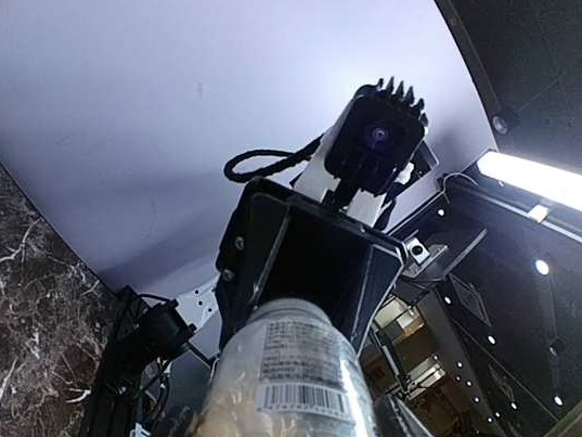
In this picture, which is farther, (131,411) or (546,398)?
(546,398)

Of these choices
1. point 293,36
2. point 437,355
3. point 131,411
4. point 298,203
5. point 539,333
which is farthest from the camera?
point 437,355

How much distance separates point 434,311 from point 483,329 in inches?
33.87

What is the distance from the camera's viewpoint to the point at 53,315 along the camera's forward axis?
1.555 ft

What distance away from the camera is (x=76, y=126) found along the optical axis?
629 millimetres

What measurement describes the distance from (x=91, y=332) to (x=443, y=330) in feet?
19.11

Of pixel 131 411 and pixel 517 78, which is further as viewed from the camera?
pixel 517 78

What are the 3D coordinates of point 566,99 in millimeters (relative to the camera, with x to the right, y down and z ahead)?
(2321, -1005, 2429)

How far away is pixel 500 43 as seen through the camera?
2.29 metres

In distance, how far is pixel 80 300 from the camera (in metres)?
0.56

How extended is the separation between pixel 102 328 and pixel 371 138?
1.929 ft

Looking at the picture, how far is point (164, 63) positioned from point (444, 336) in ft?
19.32

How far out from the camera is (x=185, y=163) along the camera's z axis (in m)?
0.71

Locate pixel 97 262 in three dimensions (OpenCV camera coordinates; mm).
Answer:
(-411, 94, 712)

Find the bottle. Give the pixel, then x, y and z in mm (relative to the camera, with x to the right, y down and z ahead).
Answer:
[291, 380], at (0, 38, 83)

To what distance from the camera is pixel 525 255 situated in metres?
3.48

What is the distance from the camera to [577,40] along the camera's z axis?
198.3 cm

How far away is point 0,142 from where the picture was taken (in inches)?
22.93
